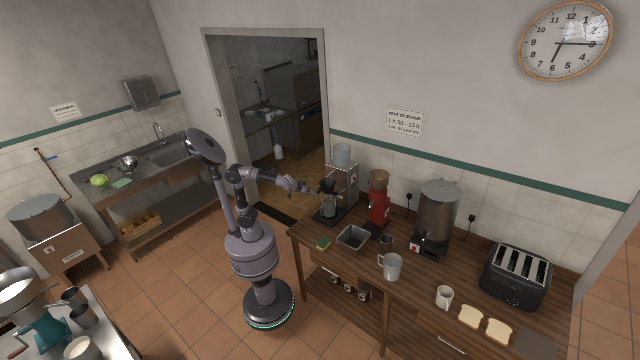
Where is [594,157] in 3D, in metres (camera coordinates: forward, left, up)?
(1.282, -1.242, 0.102)

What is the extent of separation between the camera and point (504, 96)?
54.72 inches

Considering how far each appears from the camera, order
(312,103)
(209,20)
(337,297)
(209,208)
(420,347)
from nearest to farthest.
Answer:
1. (420,347)
2. (337,297)
3. (209,20)
4. (209,208)
5. (312,103)

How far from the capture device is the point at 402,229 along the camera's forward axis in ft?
6.70

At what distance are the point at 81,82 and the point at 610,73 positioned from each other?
12.842ft

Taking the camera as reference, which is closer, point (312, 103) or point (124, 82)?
point (124, 82)

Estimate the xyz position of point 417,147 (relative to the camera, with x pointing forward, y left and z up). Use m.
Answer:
(1.823, -0.627, 0.209)

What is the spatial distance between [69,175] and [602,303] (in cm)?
510.0

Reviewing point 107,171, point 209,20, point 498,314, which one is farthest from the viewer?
point 107,171

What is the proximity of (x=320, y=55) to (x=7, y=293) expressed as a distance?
2.18 metres

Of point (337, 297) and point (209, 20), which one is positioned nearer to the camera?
point (337, 297)

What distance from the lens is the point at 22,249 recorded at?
282.5cm

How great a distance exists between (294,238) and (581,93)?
175.6 cm

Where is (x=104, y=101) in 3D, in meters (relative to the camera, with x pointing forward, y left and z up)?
(2.978, 2.265, 0.825)

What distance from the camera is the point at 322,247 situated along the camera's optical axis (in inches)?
75.25

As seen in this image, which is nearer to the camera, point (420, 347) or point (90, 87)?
point (420, 347)

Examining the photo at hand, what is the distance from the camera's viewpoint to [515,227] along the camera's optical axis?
1.66m

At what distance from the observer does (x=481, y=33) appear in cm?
132.9

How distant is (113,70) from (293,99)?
2168 millimetres

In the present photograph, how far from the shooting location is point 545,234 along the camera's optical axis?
1.57m

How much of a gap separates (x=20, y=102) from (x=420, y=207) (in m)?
3.46

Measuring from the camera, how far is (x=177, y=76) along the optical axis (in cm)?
341.1

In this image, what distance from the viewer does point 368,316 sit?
86.80 inches
